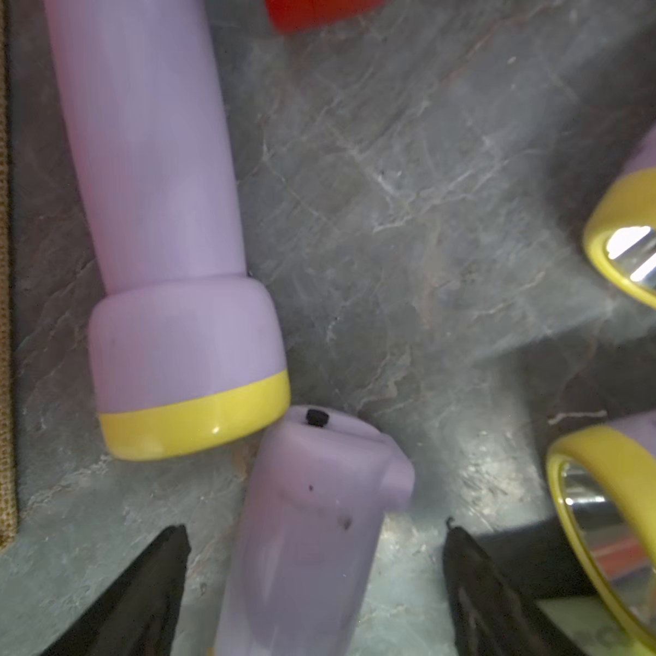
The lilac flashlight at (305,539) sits 1.2 cm from the gripper's fingertips.
